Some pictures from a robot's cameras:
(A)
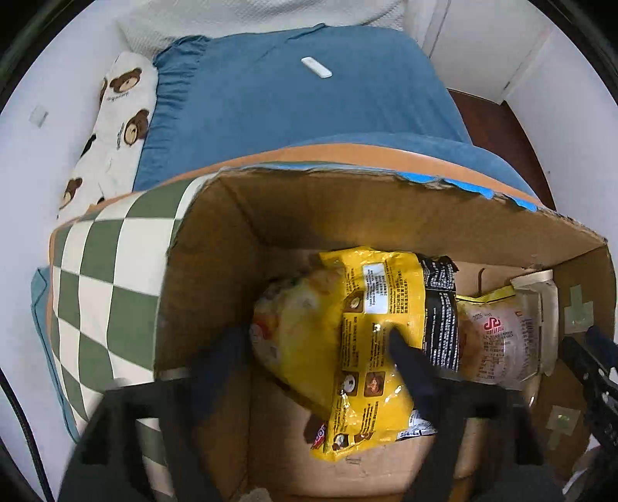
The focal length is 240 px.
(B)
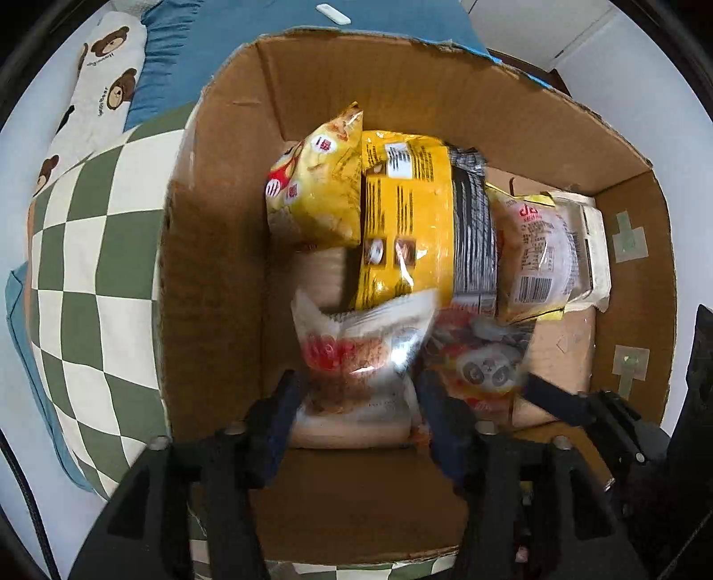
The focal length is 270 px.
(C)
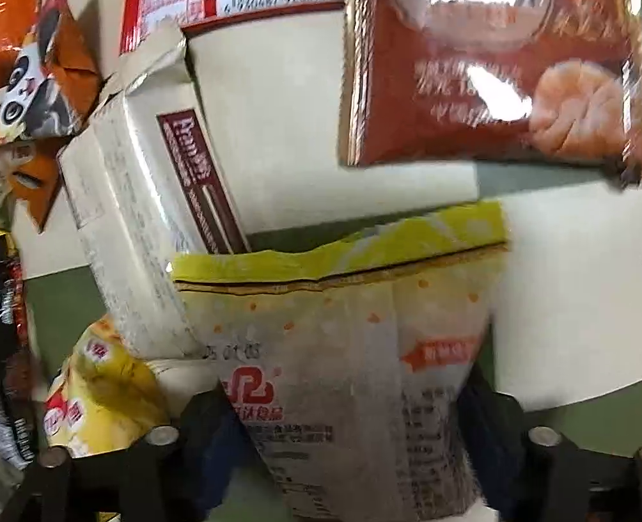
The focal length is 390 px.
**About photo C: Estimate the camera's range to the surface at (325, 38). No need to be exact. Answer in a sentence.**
That's 0.10 metres.

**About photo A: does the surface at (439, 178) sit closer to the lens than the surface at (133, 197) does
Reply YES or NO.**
YES.

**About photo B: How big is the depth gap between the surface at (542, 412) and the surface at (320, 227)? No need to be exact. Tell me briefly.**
About 0.07 metres.

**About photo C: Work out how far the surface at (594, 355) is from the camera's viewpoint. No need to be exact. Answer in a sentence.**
The depth is 0.11 metres.

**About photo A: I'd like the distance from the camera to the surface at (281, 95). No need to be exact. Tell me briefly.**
Roughly 0.63 metres from the viewpoint.

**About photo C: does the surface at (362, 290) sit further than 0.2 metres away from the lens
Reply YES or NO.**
NO.

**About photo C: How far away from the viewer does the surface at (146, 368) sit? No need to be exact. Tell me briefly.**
Roughly 0.12 metres from the viewpoint.

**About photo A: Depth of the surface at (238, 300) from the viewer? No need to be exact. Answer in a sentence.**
Its depth is about 0.14 metres.

